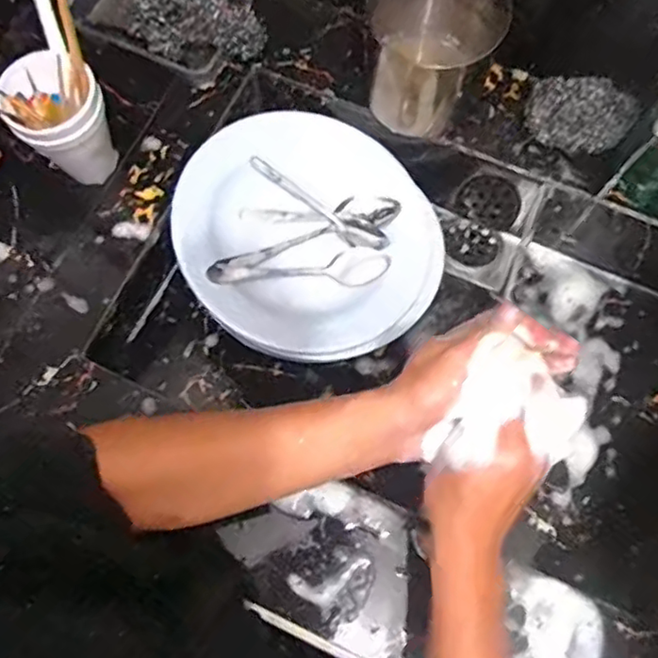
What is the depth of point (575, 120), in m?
0.583
